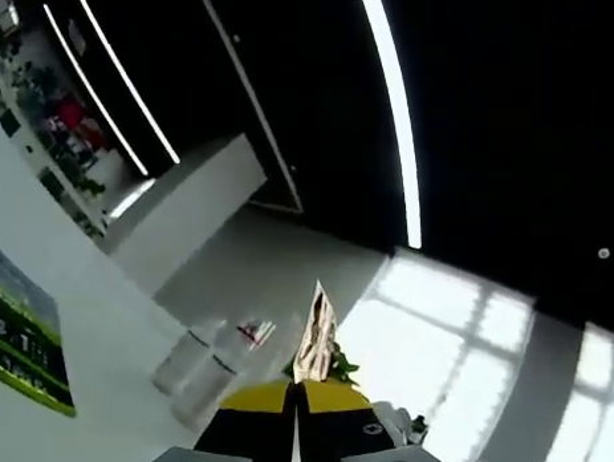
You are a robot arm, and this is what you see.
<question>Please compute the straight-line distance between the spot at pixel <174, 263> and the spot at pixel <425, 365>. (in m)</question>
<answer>2.56m.</answer>
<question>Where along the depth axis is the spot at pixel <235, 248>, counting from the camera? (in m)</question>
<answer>3.59m.</answer>
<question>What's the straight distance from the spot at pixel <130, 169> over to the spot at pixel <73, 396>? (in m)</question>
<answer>5.32m.</answer>
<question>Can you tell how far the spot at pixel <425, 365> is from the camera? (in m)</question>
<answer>2.05m.</answer>
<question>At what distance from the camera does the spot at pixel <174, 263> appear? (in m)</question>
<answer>2.62m.</answer>
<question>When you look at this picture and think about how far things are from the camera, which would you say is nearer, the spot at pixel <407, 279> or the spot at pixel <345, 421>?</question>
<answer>The spot at pixel <345, 421>.</answer>
